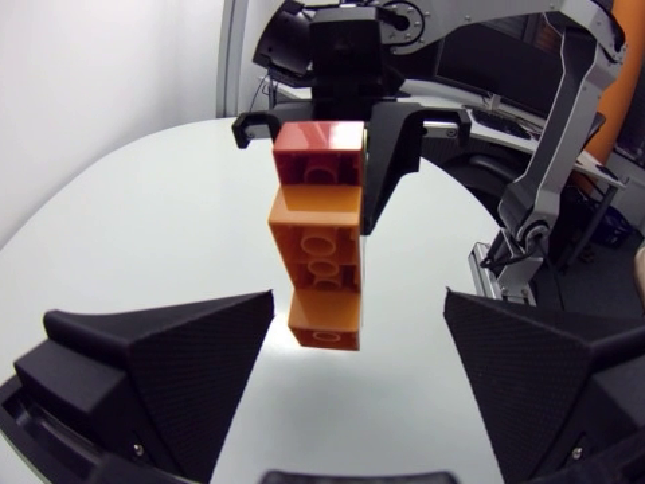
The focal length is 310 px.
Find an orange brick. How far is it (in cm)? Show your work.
Position in the image: (324, 309)
Endpoints: (289, 317), (359, 321)
Apparent span = √((359 − 289)² + (321 − 317)²) = 70 px
Real span ≈ 3.1 cm
Distance from the camera = focal length × real span ÷ apparent span = 310 × 3.1 ÷ 70 = 13.7 cm
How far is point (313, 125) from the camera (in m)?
0.111
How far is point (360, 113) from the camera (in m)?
0.189
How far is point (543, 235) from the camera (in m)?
0.353
